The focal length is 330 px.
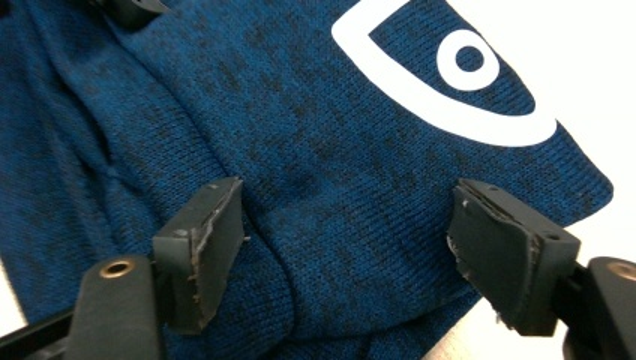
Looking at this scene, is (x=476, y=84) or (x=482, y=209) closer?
(x=482, y=209)

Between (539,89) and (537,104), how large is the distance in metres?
0.026

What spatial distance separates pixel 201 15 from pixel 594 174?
0.164 metres

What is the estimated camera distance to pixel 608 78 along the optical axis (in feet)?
0.490

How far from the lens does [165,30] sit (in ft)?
0.452

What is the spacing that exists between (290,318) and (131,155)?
78 mm

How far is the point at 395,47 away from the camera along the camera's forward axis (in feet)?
0.449

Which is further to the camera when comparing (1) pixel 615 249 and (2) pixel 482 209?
(1) pixel 615 249

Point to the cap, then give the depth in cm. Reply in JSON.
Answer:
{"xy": [315, 150], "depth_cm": 12.8}

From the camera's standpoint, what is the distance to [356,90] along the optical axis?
0.132 m

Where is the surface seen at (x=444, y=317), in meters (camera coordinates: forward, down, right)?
(0.099, 0.042, 0.039)

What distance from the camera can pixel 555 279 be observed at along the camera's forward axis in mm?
65

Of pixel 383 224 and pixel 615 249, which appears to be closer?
pixel 383 224

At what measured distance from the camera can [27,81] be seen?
0.137 metres

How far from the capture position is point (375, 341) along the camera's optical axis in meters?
0.098

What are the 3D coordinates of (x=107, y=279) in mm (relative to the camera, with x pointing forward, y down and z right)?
(59, 18, -38)

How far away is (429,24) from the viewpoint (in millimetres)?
139

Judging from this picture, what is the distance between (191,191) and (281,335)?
2.03 inches
